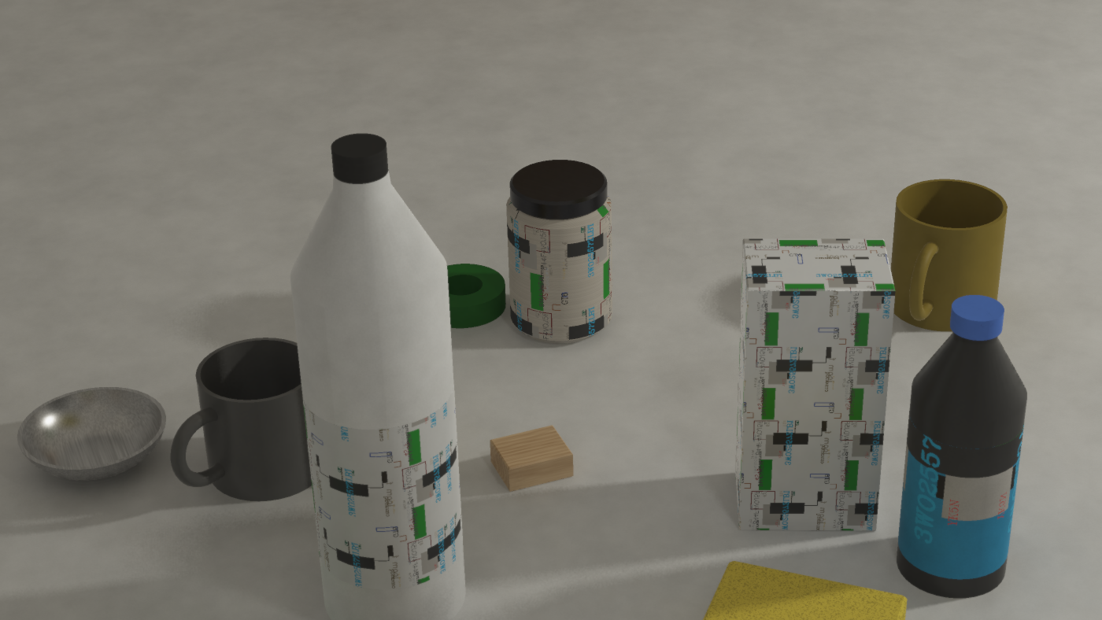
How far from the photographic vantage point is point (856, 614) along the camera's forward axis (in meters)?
1.144

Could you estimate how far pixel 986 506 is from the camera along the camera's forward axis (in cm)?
115.9

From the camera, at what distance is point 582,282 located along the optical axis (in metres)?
1.428

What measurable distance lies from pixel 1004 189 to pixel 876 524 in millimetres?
506

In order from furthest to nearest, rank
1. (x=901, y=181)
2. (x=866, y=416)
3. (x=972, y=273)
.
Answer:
(x=901, y=181), (x=972, y=273), (x=866, y=416)

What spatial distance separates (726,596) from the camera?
116.1 centimetres

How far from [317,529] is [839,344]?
0.335m

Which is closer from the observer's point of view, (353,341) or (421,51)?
(353,341)

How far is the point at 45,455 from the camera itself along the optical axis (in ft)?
4.373

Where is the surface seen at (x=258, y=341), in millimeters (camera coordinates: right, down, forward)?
(-199, 22, 1321)

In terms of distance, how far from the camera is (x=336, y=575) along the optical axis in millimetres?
1160

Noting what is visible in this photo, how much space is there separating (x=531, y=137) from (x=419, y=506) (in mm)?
696

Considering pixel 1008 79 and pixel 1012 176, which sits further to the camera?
pixel 1008 79

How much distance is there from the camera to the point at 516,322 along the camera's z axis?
146.4 cm

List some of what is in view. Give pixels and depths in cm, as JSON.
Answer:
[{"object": "box", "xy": [812, 382], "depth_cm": 119.5}, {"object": "bottle", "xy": [379, 399], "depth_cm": 108.1}]

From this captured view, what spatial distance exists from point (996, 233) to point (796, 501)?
12.27 inches

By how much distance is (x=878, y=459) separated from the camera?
1223mm

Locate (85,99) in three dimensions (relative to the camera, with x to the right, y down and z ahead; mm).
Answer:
(-446, -202, 1856)
